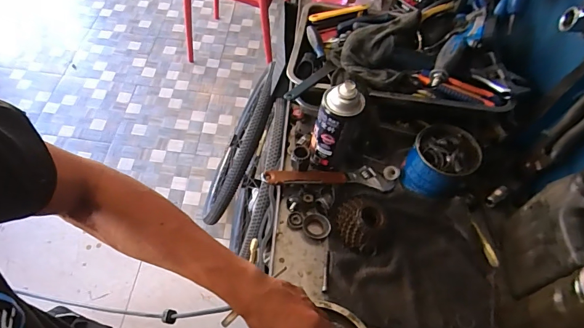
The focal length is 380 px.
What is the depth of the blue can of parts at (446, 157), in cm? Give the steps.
Edges: (404, 161), (482, 161)
Actual span ≈ 13.2 cm
Apparent span = 482 − 404 = 78 px
Distance = focal length × actual span / apparent span = 380 × 13.2 / 78 = 64.3 cm
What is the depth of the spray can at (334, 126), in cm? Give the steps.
Edges: (348, 80), (326, 170)
Actual span ≈ 15.2 cm
Apparent span = √((348 − 326)² + (170 − 80)²) = 93 px
Distance = focal length × actual span / apparent span = 380 × 15.2 / 93 = 62.1 cm
